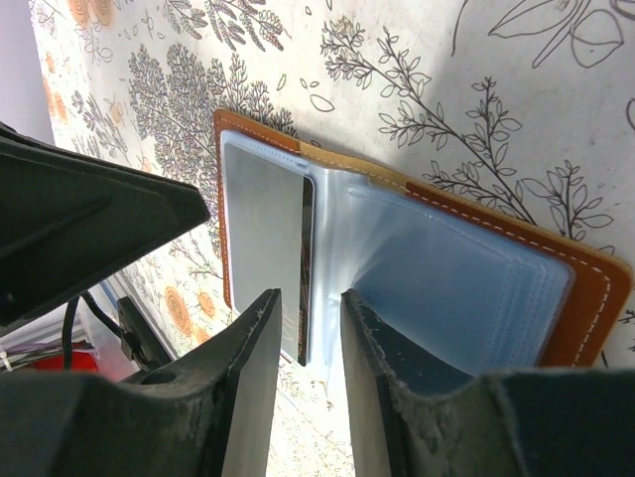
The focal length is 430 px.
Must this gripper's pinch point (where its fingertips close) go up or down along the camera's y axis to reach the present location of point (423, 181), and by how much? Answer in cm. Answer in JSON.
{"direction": "up", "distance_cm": 3.6}

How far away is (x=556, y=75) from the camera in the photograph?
0.293ft

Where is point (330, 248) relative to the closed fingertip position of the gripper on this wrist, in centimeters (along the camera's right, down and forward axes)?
(0.7, -1.6, 0.1)

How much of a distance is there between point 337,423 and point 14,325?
0.137 meters

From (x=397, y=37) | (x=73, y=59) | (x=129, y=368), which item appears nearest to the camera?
(x=397, y=37)

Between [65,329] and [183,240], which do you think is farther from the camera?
[65,329]

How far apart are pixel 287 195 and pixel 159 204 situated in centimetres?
4.9

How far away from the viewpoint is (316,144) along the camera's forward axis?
14.9 cm

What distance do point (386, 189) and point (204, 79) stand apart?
0.107m

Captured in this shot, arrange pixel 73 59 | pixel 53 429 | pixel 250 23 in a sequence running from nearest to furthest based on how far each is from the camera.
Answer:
pixel 53 429 → pixel 250 23 → pixel 73 59

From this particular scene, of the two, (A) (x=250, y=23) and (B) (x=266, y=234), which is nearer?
(A) (x=250, y=23)

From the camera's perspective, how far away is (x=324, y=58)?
13.4cm

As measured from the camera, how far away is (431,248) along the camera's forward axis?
0.118 meters

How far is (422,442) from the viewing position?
0.050m

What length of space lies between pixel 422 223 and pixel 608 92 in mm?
51

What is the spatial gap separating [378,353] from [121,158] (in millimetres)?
274

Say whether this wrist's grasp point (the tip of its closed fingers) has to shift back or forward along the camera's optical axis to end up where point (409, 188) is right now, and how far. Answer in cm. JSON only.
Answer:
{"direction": "back", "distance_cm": 2.5}

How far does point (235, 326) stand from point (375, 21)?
89 mm

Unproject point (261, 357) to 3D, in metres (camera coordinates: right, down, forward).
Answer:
(-0.012, 0.026, 0.094)

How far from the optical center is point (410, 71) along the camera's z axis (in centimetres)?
11.4

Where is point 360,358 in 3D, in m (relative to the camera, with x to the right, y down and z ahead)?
(0.009, 0.025, 0.089)

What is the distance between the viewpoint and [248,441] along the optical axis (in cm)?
7.7

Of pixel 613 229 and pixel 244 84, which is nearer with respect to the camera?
pixel 613 229

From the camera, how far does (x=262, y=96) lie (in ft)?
0.533

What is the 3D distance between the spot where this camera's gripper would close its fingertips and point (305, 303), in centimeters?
2.1

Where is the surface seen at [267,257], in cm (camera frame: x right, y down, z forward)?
(-2.1, 0.8, 17.9)

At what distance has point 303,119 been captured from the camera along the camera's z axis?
0.150 m
